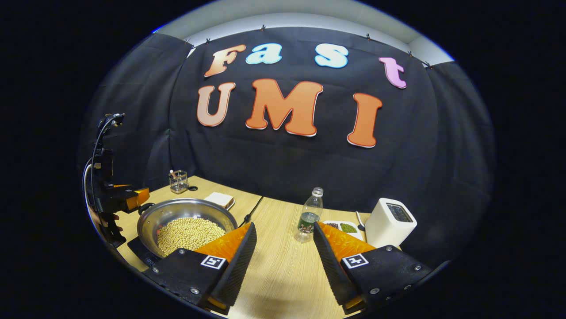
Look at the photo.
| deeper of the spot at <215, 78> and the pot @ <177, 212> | The spot at <215, 78> |
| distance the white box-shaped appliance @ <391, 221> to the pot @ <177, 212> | 24.6 inches |
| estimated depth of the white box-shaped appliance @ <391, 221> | 11.4 inches |
